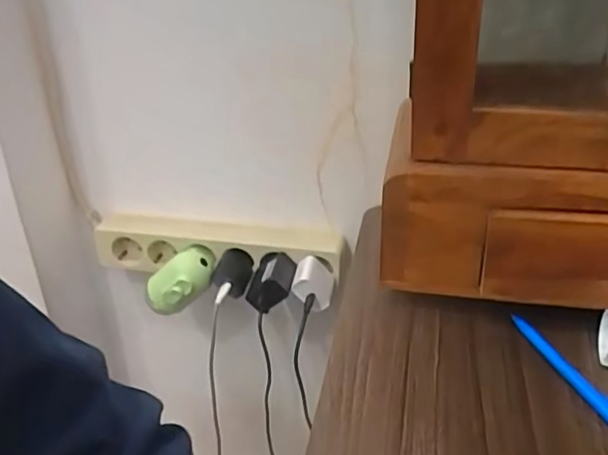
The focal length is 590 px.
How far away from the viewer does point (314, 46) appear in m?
0.42

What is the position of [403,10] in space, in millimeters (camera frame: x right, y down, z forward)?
(79, -173, 465)

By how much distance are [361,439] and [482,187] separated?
18.4 cm

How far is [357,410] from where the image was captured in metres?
0.37

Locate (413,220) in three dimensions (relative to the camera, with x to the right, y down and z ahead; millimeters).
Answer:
(79, -5, 420)

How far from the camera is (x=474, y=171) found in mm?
406

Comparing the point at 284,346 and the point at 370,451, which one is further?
the point at 284,346

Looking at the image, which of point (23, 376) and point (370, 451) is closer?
point (23, 376)

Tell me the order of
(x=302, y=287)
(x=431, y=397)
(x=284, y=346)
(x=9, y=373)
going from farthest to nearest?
1. (x=284, y=346)
2. (x=302, y=287)
3. (x=431, y=397)
4. (x=9, y=373)

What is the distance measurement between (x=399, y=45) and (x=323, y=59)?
116mm

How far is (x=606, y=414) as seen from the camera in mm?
350

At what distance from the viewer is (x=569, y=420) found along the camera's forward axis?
1.172ft

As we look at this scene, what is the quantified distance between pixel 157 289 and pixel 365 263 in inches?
9.00

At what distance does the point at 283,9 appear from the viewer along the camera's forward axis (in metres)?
0.34

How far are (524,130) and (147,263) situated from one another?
48.1 cm

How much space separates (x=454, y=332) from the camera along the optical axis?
43.2 centimetres

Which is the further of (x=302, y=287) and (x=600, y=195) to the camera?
(x=302, y=287)

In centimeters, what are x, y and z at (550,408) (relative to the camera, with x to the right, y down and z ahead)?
(15.4, 11.3, 36.4)

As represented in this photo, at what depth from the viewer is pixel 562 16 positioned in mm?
791

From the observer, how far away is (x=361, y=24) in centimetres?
54.3

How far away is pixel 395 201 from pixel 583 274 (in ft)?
0.45

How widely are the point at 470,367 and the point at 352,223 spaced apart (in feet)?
0.92

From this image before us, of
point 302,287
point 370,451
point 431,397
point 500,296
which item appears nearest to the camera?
point 370,451
